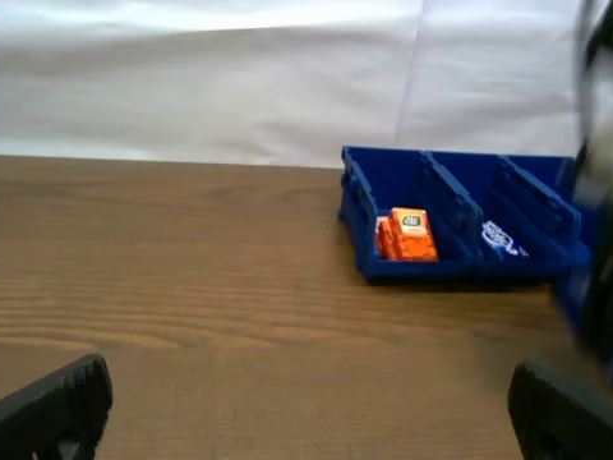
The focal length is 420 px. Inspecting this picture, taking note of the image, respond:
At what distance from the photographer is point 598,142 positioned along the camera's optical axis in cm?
27.7

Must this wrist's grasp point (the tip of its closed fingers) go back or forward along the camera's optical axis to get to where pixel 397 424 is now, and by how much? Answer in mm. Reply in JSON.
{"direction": "forward", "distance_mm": 178}

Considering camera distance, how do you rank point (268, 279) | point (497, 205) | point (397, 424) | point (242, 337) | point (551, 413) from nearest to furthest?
1. point (551, 413)
2. point (397, 424)
3. point (242, 337)
4. point (268, 279)
5. point (497, 205)

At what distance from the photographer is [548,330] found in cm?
36.6

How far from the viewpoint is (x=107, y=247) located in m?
0.409

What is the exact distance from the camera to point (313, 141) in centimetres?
59.6

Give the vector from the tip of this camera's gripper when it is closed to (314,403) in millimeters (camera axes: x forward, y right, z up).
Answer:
(187, 7, -83)

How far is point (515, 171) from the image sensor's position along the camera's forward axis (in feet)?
1.522

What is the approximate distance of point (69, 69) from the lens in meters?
0.515

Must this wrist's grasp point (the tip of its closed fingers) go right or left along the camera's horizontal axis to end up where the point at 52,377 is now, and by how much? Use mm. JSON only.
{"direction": "left", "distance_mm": 51}

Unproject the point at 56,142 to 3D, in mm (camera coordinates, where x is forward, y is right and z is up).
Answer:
(561, -343, 120)

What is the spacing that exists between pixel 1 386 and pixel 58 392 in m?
0.254

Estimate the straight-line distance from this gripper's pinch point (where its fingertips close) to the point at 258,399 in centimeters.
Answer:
20.3

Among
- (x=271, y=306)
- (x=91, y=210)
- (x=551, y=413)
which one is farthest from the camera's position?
(x=91, y=210)

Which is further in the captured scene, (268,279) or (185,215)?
(185,215)

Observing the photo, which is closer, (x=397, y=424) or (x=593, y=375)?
(x=397, y=424)

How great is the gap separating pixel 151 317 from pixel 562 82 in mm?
620

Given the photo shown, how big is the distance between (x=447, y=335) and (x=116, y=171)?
1.486ft

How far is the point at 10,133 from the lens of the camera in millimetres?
549

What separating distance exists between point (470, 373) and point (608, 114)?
0.528 metres

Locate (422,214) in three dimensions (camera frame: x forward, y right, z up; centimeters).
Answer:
(41.2, 11.4, 1.6)

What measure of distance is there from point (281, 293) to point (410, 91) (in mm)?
358

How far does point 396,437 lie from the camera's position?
10.49 inches

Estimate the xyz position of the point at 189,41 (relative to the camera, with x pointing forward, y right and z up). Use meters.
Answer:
(0.513, -0.146, 0.235)

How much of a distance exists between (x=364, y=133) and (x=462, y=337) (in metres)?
0.341

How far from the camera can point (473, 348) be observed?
33.9cm

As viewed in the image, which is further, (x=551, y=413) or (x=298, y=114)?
(x=298, y=114)
